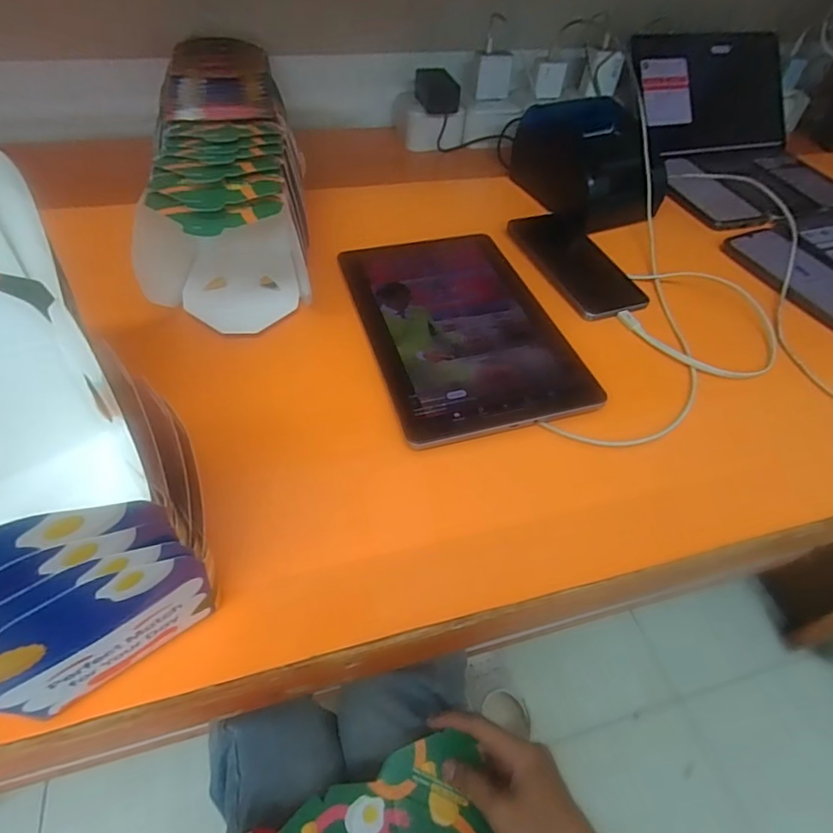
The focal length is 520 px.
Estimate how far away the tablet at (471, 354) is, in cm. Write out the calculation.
Edges: (434, 239), (506, 430)
True span ≈ 18.3 cm
Span in pixels = √((506 - 434)² + (430 - 239)²) = 204 px
Distance = focal length × true span / span in pixels = 520 × 18.3 / 204 = 46.6 cm
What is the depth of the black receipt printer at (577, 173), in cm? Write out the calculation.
Edges: (508, 168), (665, 168)
True span ≈ 18.2 cm
Span in pixels = 665 - 508 = 157 px
Distance = focal length × true span / span in pixels = 520 × 18.2 / 157 = 60.3 cm
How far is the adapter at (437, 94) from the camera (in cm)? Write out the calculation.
Edges: (437, 67), (437, 115)
True span ≈ 6.2 cm
Span in pixels = 115 - 67 = 48 px
Distance = focal length × true span / span in pixels = 520 × 6.2 / 48 = 67.2 cm
